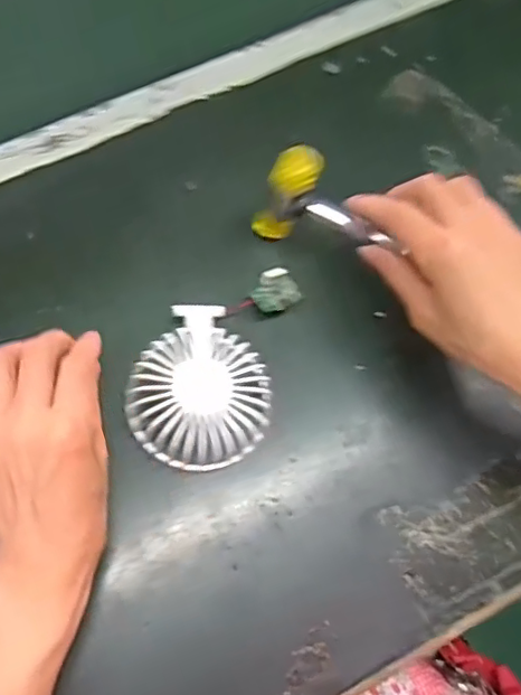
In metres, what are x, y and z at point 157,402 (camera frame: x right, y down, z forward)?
(-0.062, 0.032, 0.375)

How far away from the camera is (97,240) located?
0.448 meters

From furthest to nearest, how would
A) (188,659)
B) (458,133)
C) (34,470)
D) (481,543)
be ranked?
(458,133), (481,543), (188,659), (34,470)

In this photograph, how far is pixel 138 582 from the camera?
1.201 ft

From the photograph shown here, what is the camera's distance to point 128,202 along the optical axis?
0.461m

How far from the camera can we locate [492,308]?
368mm

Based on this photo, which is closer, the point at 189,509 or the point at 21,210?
the point at 189,509

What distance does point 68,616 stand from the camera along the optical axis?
295 mm

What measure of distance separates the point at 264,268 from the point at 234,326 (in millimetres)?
49

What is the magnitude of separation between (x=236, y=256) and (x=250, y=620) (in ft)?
0.777

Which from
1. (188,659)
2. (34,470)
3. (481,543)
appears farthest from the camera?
(481,543)

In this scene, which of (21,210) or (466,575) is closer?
(466,575)

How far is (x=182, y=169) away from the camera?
18.60 inches

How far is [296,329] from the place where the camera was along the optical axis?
430 millimetres

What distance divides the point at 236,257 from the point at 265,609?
0.755ft

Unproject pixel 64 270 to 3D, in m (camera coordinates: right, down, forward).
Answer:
(-0.138, -0.054, 0.435)

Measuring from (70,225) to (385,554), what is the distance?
0.301 metres

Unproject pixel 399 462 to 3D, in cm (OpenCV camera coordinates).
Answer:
(8.4, 7.2, 41.5)

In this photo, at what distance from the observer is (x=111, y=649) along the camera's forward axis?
0.351 meters

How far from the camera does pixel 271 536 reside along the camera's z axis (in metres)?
0.384

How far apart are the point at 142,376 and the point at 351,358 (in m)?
0.141

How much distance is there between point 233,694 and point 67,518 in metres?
0.145

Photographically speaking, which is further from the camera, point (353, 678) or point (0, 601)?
point (353, 678)
